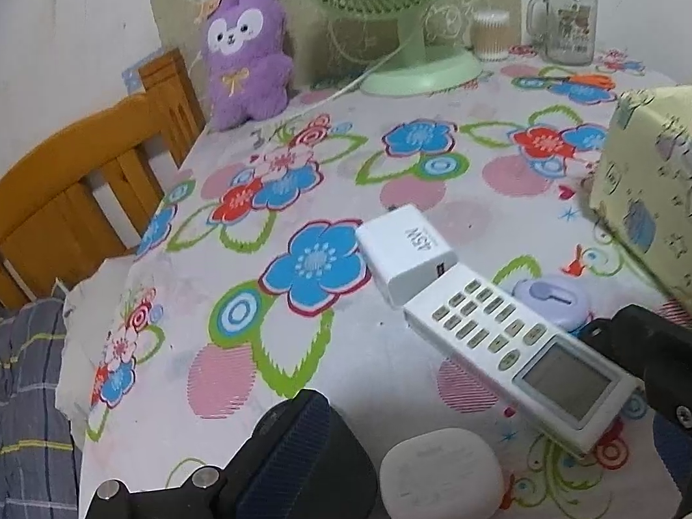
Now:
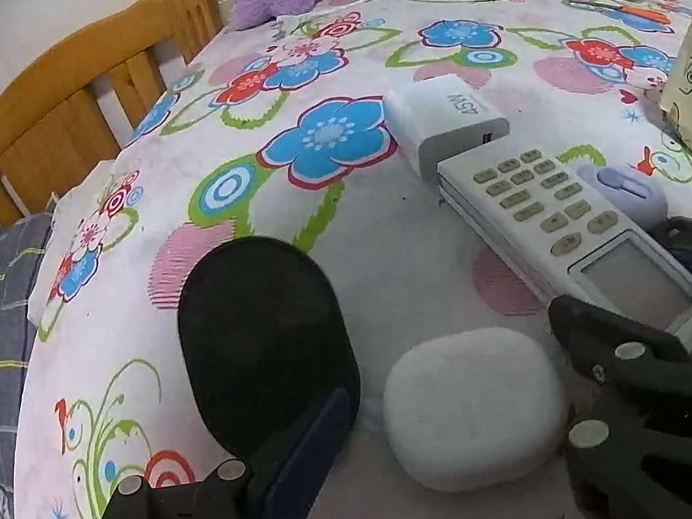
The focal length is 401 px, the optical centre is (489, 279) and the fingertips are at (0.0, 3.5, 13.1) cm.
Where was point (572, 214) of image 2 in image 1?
[510, 332]
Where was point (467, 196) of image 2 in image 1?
[430, 329]
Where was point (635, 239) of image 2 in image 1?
[561, 342]
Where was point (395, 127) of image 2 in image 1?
[367, 258]
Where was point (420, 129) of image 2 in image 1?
[387, 266]
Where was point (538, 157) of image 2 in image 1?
[479, 285]
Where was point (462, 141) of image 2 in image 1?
[421, 275]
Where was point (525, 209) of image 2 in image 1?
[474, 336]
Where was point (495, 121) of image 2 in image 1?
[445, 254]
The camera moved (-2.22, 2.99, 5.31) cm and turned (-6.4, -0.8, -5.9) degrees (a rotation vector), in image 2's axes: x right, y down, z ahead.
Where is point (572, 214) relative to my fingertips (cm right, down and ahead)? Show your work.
Match in image 1: (510, 332)
Lens distortion: small
Corrected for the turn = (510, 332) rotated by (6.4, 0.8, 5.9) degrees = (512, 289)
Disparity in y = 289 - 214 = 75 px
Pixels from centre = 289 - 279 = 10 px
Depth = (focal length · move down - pixels from centre · move ahead) / disparity = (401 · 2.99 - 10 · 5.31) / 75 = (1198.99 - 53.1) / 75 = 1145.89 / 75 = 15.3 cm
Right of the camera = (x - centre x) · depth / focal length = (572 - 489) · 15.3 / 401 = 3.2 cm
Down from the camera = (y - centre y) · depth / focal length = (214 - 279) · 15.3 / 401 = -2.5 cm
Offset = (right, down, depth) - fingertips = (3.2, -2.5, 15.3) - (0.0, 3.5, 13.1) = (3.2, -6.0, 2.2) cm
Is that point where the fingertips would close? no
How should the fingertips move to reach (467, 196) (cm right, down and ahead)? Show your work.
Match in image 1: (430, 329)
Lens distortion: small
Corrected for the turn = (430, 329) rotated by (6.4, 0.8, 5.9) degrees = (434, 278)
Disparity in y = 278 - 196 = 82 px
Pixels from centre = 278 - 279 = -1 px
Depth = (focal length · move down - pixels from centre · move ahead) / disparity = (401 · 2.99 - (-1) · 5.31) / 82 = (1198.99 - (-5.31)) / 82 = 1204.3 / 82 = 14.7 cm
Right of the camera = (x - centre x) · depth / focal length = (467 - 489) · 14.7 / 401 = -0.8 cm
Down from the camera = (y - centre y) · depth / focal length = (196 - 279) · 14.7 / 401 = -3.0 cm
Offset = (right, down, depth) - fingertips = (-0.8, -3.0, 14.7) - (0.0, 3.5, 13.1) = (-0.8, -6.5, 1.6) cm
Is that point where the fingertips would close? no
